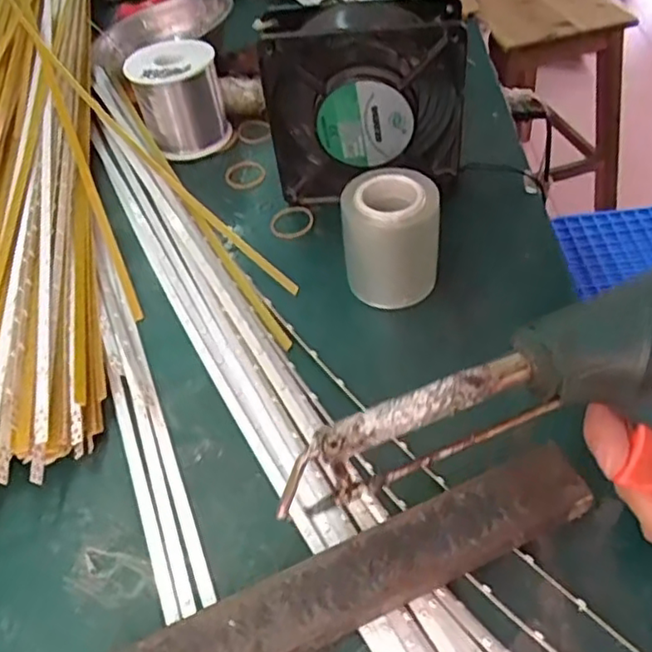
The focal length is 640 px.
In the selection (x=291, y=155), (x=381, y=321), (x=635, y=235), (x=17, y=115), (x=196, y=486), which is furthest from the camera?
(x=635, y=235)

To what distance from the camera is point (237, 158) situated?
1.632ft

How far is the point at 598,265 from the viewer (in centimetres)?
105.2

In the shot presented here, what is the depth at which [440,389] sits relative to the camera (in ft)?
0.78

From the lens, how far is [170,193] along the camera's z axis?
1.446 ft

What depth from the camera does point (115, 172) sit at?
1.630 feet

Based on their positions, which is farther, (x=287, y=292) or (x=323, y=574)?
(x=287, y=292)

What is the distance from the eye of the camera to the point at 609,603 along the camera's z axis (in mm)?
260

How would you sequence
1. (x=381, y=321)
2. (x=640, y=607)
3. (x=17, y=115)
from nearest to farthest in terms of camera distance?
(x=640, y=607) → (x=381, y=321) → (x=17, y=115)

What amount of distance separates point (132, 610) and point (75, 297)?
184 millimetres

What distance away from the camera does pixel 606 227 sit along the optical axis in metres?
1.10

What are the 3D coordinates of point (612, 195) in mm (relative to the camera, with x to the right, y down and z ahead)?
(684, -311, 1524)

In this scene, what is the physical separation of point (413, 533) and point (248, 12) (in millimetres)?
631

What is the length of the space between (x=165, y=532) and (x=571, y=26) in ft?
3.96

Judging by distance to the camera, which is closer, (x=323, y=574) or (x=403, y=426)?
(x=403, y=426)

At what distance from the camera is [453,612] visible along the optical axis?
0.26m

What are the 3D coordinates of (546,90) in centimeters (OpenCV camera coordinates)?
(68.6, -73.5, 199.3)

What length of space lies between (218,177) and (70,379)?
209 mm

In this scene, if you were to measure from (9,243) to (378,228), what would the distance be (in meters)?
0.23

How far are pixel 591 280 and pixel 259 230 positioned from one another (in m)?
0.77

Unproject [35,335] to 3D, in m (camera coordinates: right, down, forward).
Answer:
(-0.158, 0.005, 0.354)

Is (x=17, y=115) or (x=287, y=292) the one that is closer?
(x=287, y=292)

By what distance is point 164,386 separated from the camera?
35.5 centimetres
